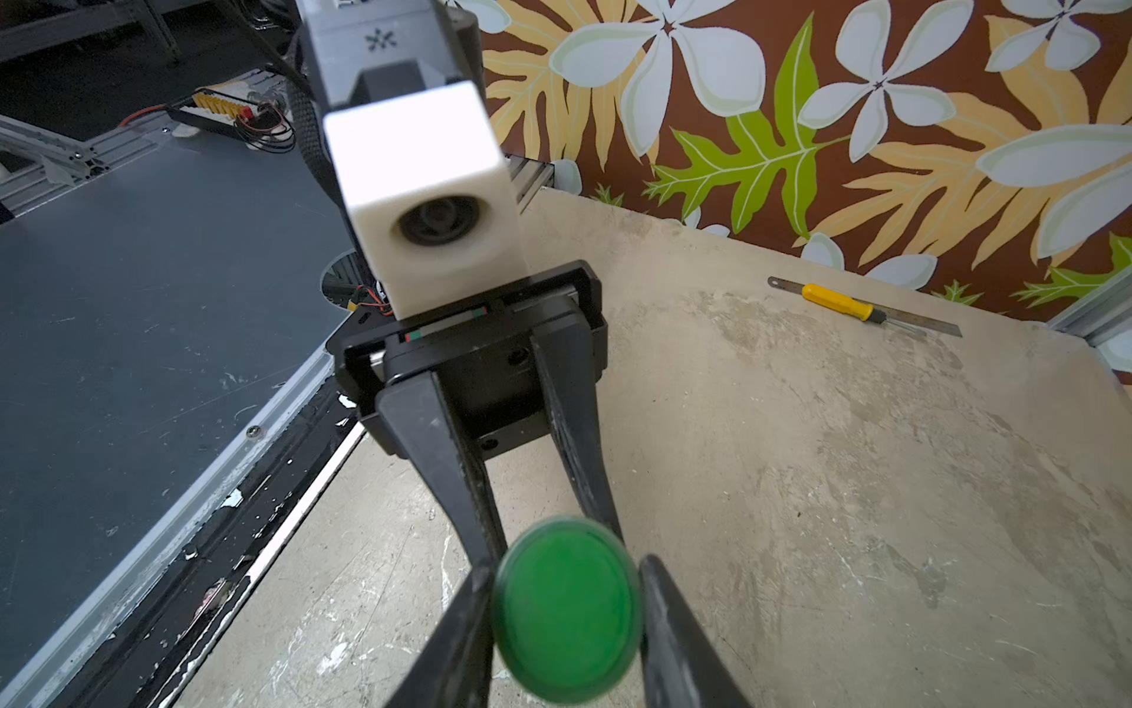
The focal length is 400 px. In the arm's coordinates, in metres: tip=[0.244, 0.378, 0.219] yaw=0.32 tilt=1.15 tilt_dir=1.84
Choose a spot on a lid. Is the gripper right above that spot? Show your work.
Lid: pixel (566, 611)
Going straight down, the gripper lands at: (566, 580)
Offset right in the picture ≈ -0.001 m
Offset up in the picture ≈ -0.007 m
Picture right, in the arm's axes = (cos(yaw), sin(yaw)) = (cos(0.32), sin(0.32)) = (0.949, 0.315)
Picture up, in the arm's axes = (-sin(yaw), cos(yaw)) = (-0.315, 0.949)
Move = offset right × picture right + offset up × picture up = -0.001 × (0.949, 0.315) + (-0.007) × (-0.315, 0.949) = (0.001, -0.007) m
New position = tip + move = (0.244, 0.378) + (0.001, -0.007) = (0.245, 0.371) m
Length of the move = √(0.001² + (-0.007)²) = 0.007 m
Lined up (within 0.02 m)? 0.007 < 0.02, so yes
